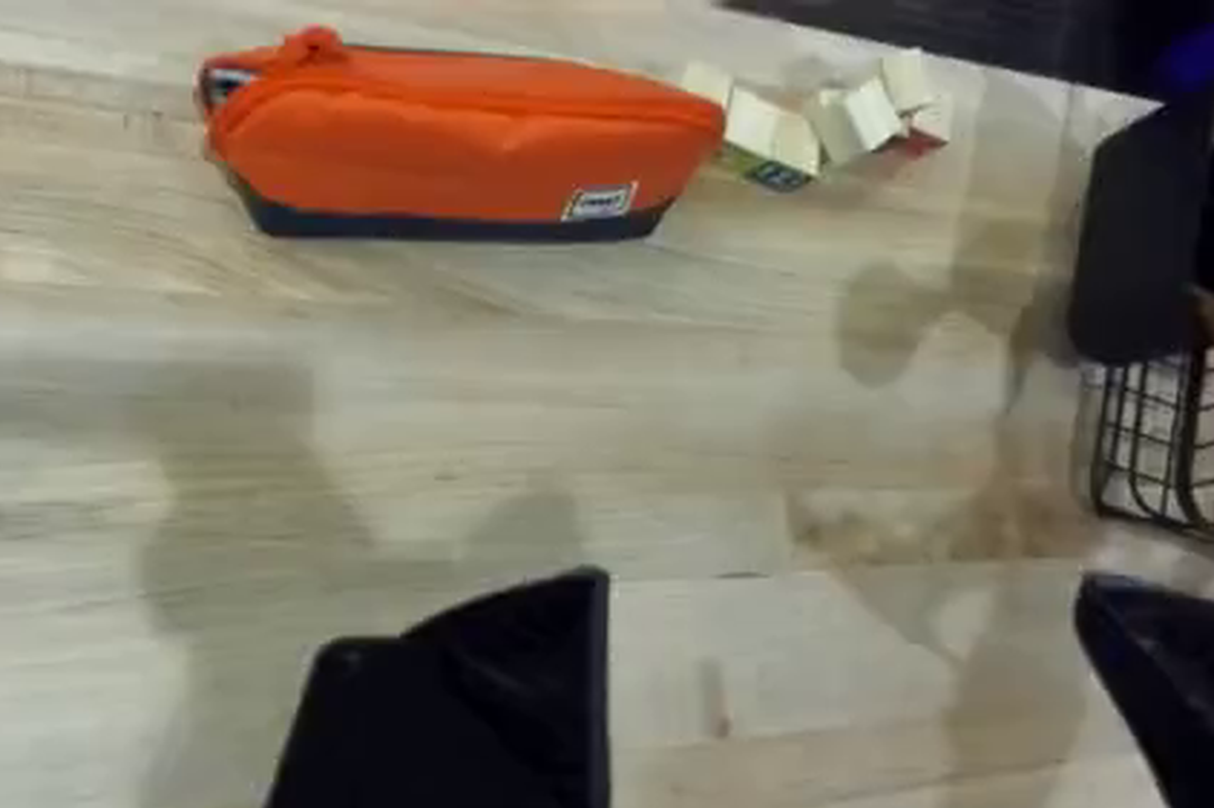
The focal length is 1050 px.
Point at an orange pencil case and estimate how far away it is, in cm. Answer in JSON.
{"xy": [435, 145], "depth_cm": 43.1}
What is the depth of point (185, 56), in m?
0.47
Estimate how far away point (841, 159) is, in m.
0.57
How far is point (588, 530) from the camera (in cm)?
54.8
